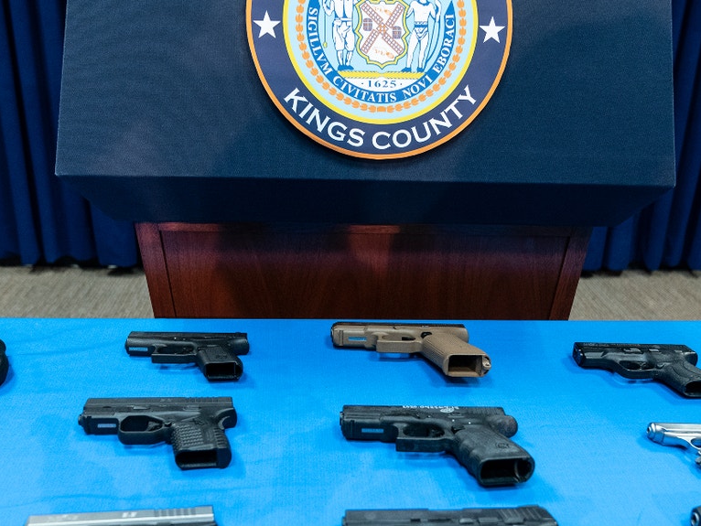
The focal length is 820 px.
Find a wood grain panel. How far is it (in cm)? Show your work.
Pixel: (367, 269)
Edge pixels: (145, 266), (577, 273)
Apparent span = sqrt((577 - 145)^2 + (273 - 266)^2) = 432 px
Actual span: about 53.5 cm
Distance = focal length * actual span / apparent span = 820 * 53.5 / 432 = 101.6 cm
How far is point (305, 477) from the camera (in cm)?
68.7
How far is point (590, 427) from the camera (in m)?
0.777
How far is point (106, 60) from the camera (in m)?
0.841
